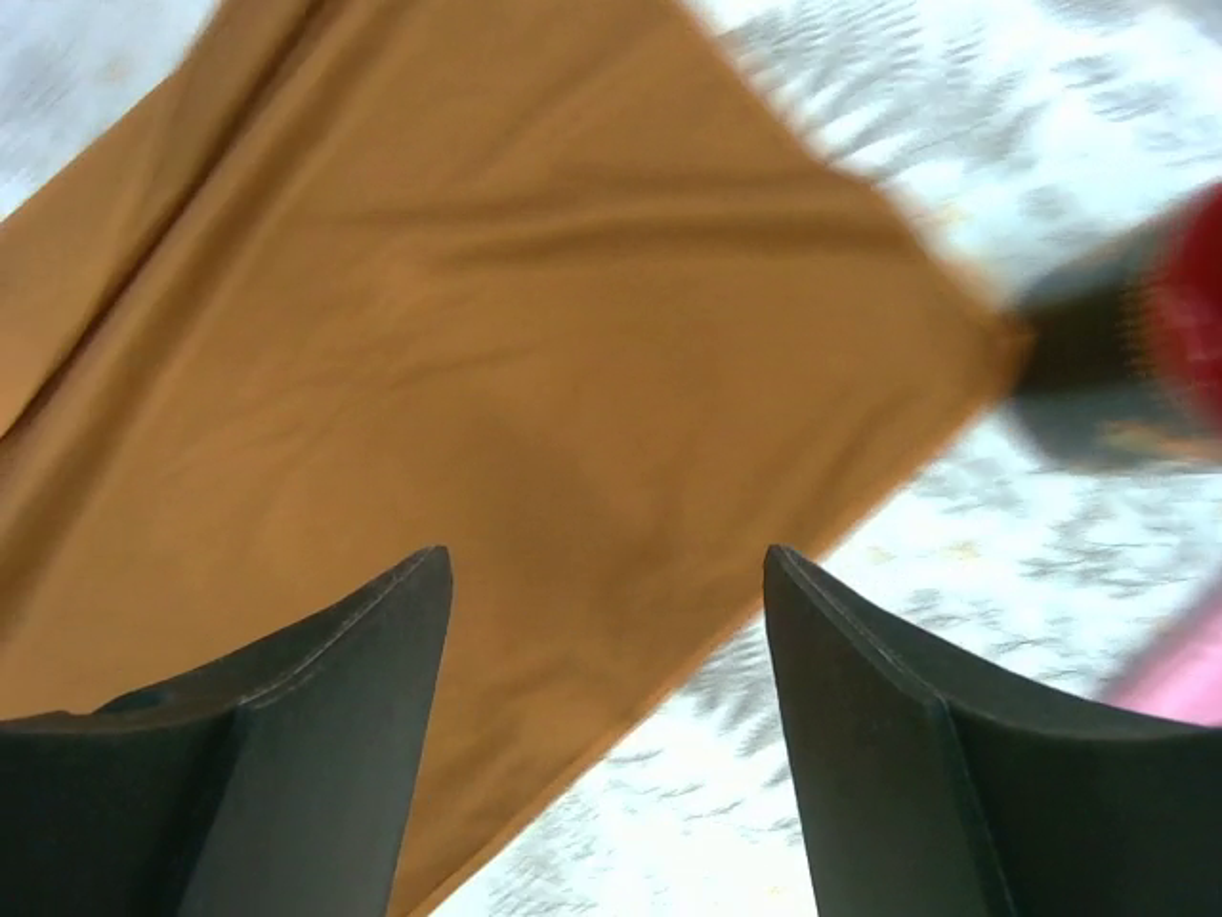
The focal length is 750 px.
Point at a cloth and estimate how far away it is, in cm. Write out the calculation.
Position in the image: (489, 281)
Endpoints: (113, 694), (735, 76)
Apparent span = √((735 - 113)² + (694 - 76)²) = 877 px
True span ≈ 41.6 cm
Depth = focal length · true span / apparent span = 750 · 41.6 / 877 = 35.6 cm
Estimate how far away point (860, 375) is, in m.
0.350
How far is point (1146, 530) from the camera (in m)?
0.349
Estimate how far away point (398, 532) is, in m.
0.350
